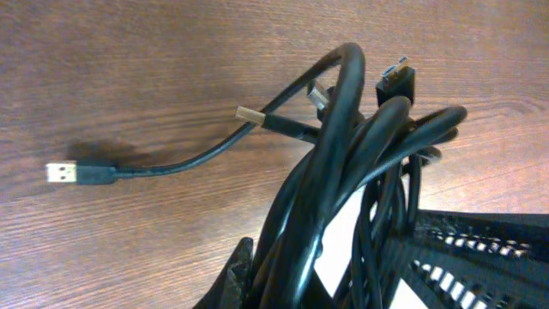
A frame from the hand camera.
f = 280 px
Of the point at (160, 176) and the point at (520, 150), the one in front from the camera's view is the point at (160, 176).
The scene depth at the point at (244, 88) is twenty centimetres.
When the point at (406, 47) and the point at (157, 283) are compared by distance to the camera, the closer is the point at (157, 283).
The estimated depth of the point at (225, 56) from the camera is twenty centimetres.
